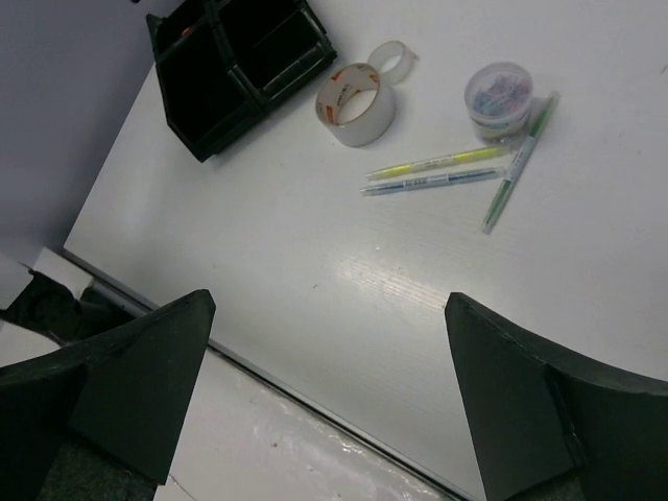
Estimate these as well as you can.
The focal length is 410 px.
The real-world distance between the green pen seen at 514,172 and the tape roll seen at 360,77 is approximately 218 mm.
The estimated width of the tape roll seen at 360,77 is 84 mm.
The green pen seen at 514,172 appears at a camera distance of 382 mm.
